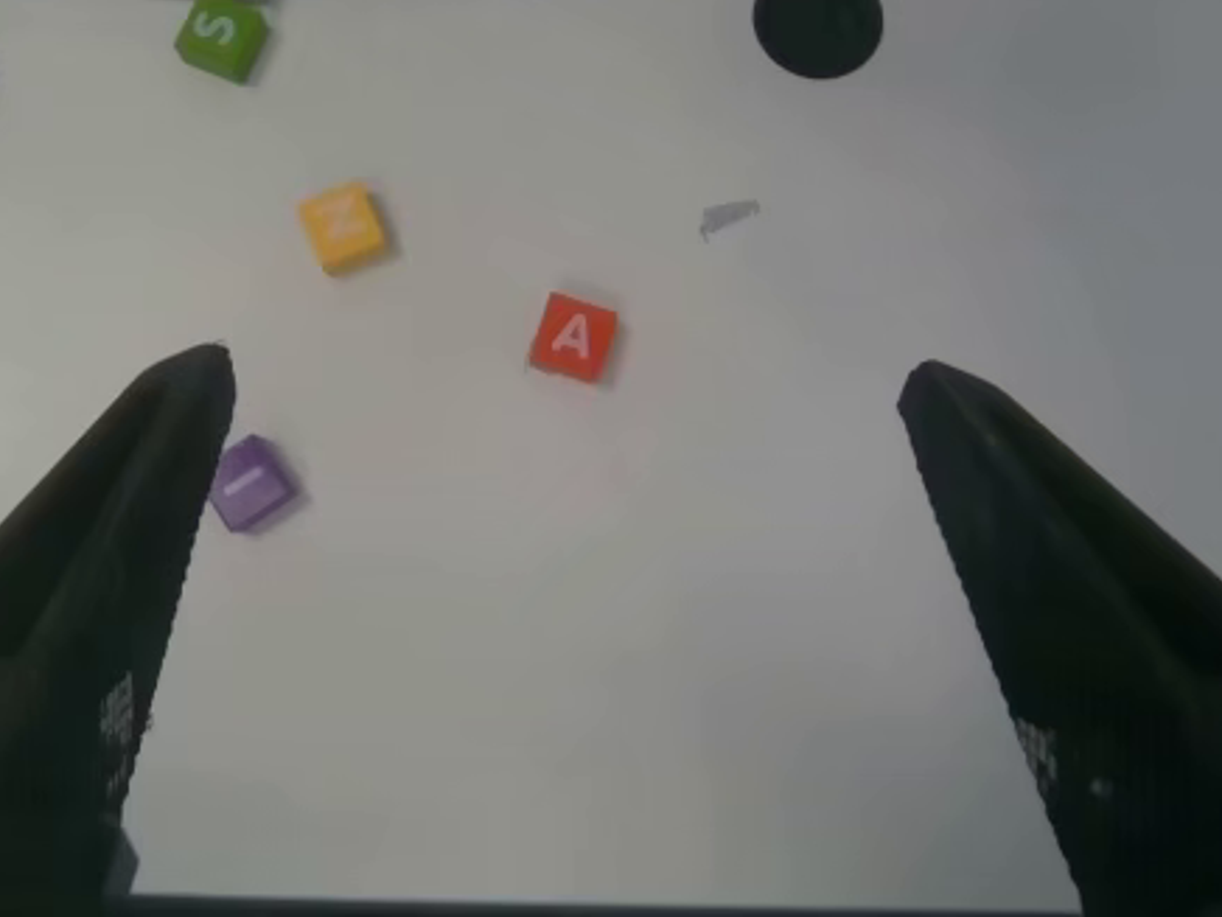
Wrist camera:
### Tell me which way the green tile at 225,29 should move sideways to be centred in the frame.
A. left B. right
B. right

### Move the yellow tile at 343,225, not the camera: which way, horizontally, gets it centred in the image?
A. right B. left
A. right

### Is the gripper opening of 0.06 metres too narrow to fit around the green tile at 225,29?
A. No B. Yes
A. No

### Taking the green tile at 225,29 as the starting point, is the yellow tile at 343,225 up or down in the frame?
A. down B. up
A. down

